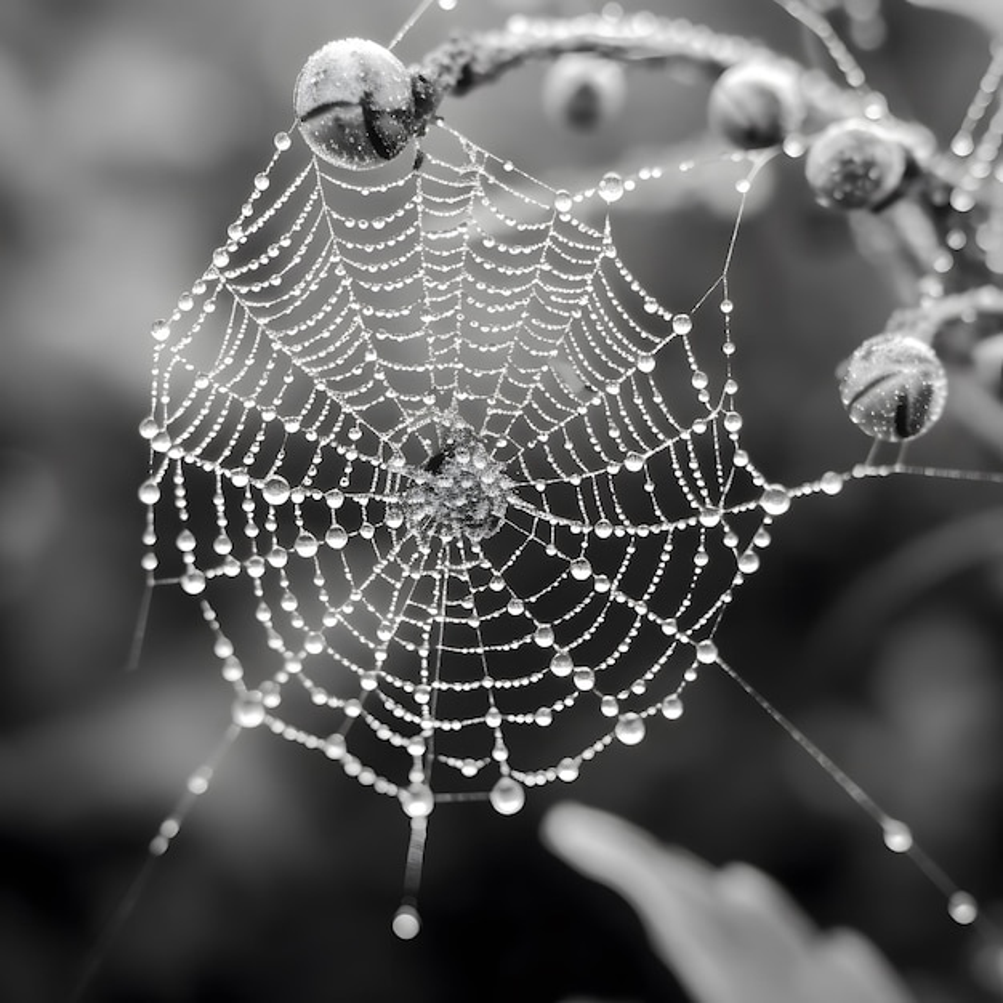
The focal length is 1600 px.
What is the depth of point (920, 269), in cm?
14.0
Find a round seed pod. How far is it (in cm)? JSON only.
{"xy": [354, 104], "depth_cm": 12.2}
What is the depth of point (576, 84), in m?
0.15
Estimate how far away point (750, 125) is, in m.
0.13
